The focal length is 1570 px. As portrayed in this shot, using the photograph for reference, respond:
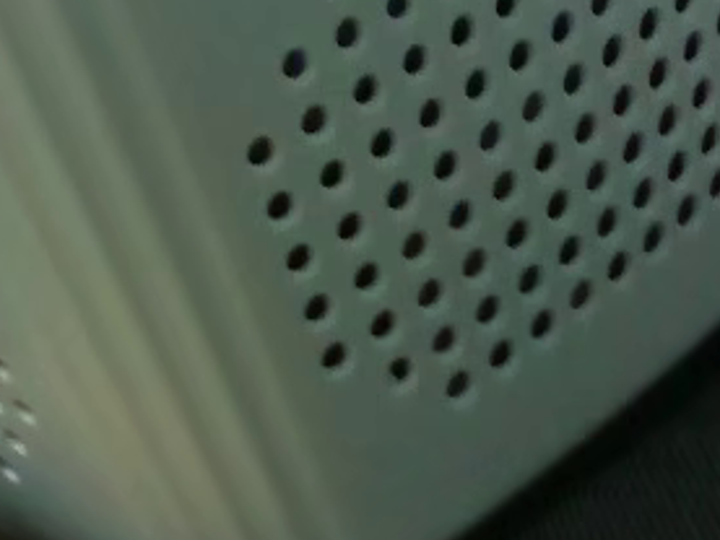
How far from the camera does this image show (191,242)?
0.239m

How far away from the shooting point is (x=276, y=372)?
10.06 inches

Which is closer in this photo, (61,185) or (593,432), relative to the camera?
(61,185)

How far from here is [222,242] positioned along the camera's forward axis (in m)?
0.240

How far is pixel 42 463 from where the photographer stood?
0.944 feet

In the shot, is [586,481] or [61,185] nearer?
[61,185]

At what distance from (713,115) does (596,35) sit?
0.124 ft

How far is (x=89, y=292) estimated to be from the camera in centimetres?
24.5

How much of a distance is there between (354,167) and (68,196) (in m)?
0.046

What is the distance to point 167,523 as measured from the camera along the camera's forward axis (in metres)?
0.275

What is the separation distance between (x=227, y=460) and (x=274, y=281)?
0.035 metres

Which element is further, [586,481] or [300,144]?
[586,481]

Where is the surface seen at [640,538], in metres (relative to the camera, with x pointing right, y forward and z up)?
(0.050, 0.286, -0.048)

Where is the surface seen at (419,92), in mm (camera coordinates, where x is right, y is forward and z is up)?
(10, 252, 29)

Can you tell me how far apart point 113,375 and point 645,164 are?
0.106m

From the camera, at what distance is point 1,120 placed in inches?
8.94

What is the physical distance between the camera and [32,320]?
25.3cm

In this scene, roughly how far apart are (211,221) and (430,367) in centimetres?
5.5

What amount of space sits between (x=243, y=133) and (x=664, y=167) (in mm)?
95

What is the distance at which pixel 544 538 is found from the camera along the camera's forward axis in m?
0.294

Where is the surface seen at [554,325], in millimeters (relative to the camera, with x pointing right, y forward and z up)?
(36, 290, -10)
